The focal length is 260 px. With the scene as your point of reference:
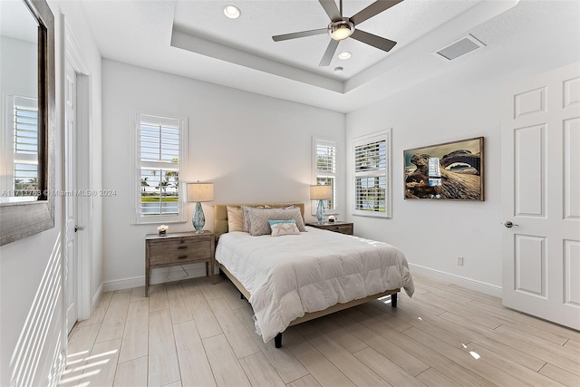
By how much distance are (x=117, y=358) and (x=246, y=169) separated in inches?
113

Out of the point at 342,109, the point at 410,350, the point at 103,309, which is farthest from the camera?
the point at 342,109

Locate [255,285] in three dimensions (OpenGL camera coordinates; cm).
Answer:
(-31, -81, -229)

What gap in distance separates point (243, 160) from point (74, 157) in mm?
2154

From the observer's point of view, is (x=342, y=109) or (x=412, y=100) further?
(x=342, y=109)

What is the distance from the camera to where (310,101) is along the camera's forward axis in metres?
4.69

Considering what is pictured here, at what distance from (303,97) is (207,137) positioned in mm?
1792

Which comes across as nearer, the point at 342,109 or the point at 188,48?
the point at 188,48

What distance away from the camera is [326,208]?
5.14 m

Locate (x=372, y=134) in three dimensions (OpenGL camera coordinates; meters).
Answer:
(1.51, 1.08, -4.71)

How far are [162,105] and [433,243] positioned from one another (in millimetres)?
4347

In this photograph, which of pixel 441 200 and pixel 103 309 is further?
pixel 441 200

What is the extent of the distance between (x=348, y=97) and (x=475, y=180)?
7.74 ft

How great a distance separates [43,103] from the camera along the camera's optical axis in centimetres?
139

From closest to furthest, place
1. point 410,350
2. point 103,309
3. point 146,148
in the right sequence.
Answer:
point 410,350, point 103,309, point 146,148

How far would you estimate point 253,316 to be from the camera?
2.56m

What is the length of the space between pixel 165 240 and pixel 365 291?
240cm

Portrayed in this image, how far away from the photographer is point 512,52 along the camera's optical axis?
293 centimetres

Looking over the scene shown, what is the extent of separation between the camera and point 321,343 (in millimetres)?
2170

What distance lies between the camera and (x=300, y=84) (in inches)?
156

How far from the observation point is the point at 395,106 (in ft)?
14.1

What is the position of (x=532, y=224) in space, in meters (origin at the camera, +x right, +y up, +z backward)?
(2.46, -0.31, -2.62)

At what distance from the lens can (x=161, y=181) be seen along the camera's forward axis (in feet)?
11.7
